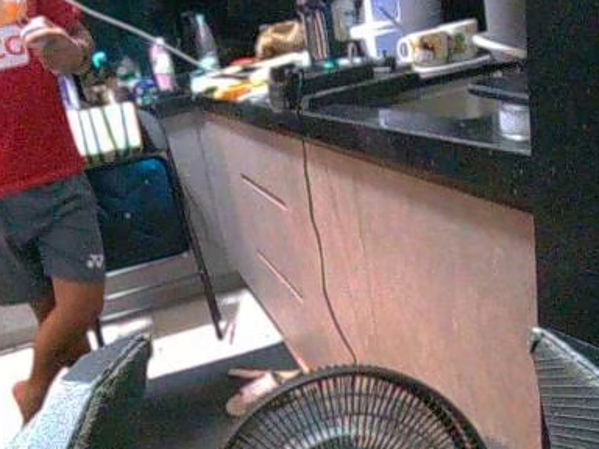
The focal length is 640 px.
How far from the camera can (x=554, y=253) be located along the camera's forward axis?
45.9 cm

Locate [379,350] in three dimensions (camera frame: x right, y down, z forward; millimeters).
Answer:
(126, 199, 1008)

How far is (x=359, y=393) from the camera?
0.681 m

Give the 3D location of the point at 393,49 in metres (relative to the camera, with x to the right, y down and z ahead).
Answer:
(0.192, -0.359, 1.359)

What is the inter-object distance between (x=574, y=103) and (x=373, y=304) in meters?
0.624

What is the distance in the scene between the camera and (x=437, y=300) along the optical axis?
794 millimetres

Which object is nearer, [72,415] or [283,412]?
[72,415]

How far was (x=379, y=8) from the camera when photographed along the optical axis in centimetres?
135.4

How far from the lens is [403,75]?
116.6cm

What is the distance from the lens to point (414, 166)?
0.738 meters

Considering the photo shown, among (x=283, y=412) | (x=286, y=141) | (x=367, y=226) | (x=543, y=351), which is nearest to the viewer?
(x=543, y=351)

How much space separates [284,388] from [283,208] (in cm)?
69.1

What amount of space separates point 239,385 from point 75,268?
496 millimetres

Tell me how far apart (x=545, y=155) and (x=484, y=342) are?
1.054 feet

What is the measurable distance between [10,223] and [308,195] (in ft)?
2.051

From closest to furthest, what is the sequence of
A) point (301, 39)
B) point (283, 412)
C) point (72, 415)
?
1. point (72, 415)
2. point (283, 412)
3. point (301, 39)

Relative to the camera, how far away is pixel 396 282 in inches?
35.41

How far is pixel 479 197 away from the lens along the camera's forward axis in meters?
0.646

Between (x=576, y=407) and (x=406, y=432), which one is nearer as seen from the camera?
(x=576, y=407)

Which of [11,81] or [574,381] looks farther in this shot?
[11,81]

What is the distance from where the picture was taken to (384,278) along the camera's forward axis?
0.938m

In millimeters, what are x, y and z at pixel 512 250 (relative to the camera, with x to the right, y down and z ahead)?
(202, 25, 623)

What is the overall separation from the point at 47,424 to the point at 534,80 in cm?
42.4
